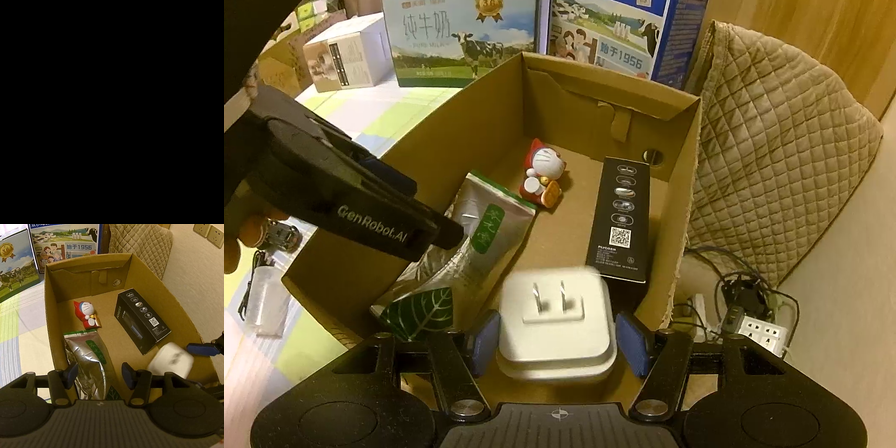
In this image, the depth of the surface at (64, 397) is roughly 62 mm.
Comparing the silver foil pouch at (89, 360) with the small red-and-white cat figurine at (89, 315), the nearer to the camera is the silver foil pouch.
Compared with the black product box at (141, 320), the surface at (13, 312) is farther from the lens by 57 mm.
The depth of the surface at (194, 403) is 53 mm.
